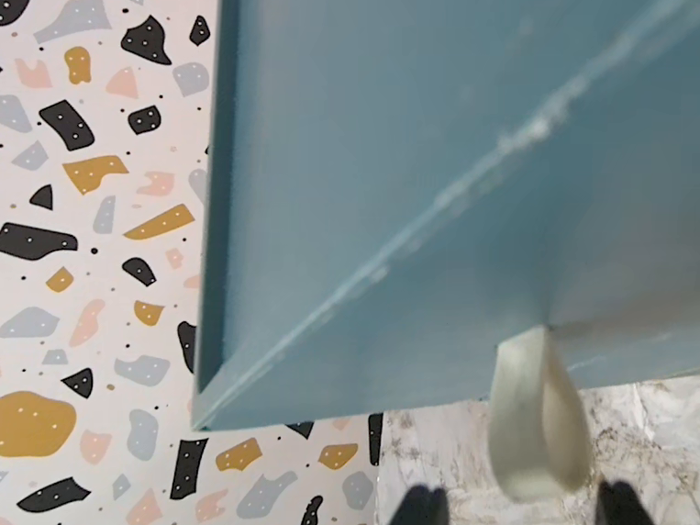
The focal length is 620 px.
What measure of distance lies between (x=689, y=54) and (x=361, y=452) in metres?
0.741

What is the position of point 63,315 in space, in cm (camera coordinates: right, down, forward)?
(-24.1, 3.6, 65.8)

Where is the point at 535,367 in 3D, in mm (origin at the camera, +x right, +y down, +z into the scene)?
(27, 14, 89)

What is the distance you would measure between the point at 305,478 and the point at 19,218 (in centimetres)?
35.8

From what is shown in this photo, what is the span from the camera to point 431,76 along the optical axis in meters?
0.053

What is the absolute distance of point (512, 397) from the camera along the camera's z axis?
0.091 m

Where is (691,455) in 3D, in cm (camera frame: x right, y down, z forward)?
(16.5, 8.9, 28.2)

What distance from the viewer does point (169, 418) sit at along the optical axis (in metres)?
0.691

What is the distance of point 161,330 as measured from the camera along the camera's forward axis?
67.9cm

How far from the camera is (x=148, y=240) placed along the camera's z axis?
2.184 feet

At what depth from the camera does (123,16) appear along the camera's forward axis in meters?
0.631

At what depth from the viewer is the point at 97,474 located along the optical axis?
68.2 cm

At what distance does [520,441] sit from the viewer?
0.089 meters

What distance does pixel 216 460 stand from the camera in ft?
2.319

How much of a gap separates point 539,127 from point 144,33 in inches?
26.05
